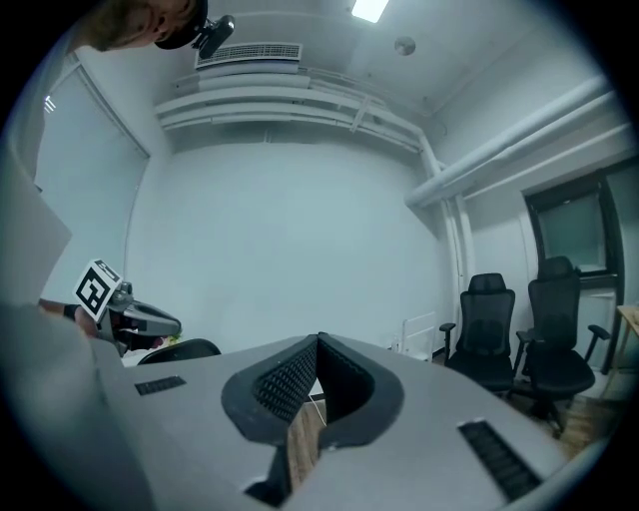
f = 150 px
Answer this for the image: the spot at (311, 166) closer to the camera than the spot at (224, 181)? Yes or no?
No
Camera-to-spot at (315, 302) range? [feet]
4.2 feet
I'd like the distance from the camera to the spot at (300, 297). [feet]
4.1 feet
Where along the depth axis is the spot at (330, 164), counting from the camera? [feet]
4.9 feet
In this picture, how far from the camera is the spot at (437, 203)? [feet]
5.6 feet
how far between the spot at (437, 203) and the spot at (441, 298)
[feet]
4.3 feet
